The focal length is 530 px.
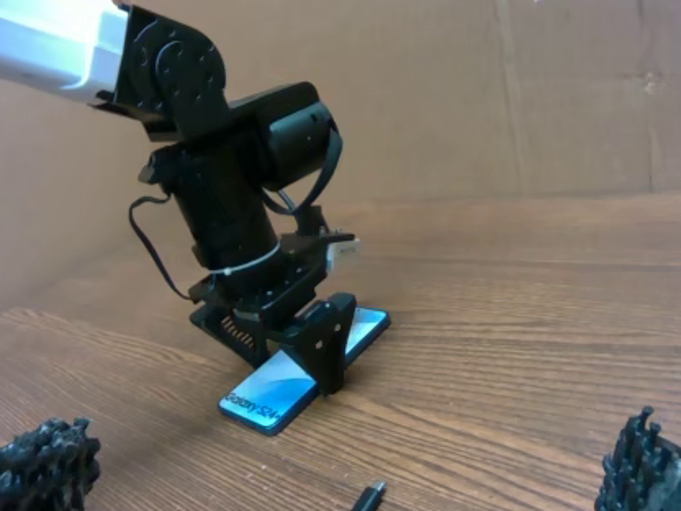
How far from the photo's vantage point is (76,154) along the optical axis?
39.54 inches

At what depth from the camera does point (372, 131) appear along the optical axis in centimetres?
76.0

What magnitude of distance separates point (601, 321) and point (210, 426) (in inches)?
12.64

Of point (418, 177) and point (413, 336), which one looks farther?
point (418, 177)

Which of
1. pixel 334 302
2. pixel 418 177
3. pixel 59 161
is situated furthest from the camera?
pixel 59 161

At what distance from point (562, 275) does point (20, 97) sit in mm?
934

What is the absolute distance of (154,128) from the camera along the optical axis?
36.3 centimetres

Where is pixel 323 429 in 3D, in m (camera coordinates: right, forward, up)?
(-0.012, 0.389, -0.128)

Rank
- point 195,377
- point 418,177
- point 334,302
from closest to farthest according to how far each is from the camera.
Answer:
1. point 334,302
2. point 195,377
3. point 418,177

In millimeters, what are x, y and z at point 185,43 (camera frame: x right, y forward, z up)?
(-93, 322, 128)

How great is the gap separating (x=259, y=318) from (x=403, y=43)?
45.4 centimetres

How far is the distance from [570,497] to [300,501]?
16.1 cm

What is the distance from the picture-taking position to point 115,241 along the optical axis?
3.462 ft

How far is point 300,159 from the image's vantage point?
38.5 centimetres

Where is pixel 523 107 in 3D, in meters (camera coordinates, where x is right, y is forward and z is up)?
(0.213, 0.612, 0.172)

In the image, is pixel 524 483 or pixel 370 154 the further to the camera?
pixel 370 154

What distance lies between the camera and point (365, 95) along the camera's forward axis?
0.741m

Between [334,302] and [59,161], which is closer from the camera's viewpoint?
[334,302]

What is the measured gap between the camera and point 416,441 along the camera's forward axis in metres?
0.350

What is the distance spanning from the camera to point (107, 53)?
0.305 metres

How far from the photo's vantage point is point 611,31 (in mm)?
522

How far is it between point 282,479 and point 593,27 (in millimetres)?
515

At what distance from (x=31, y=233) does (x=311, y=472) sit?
808 millimetres
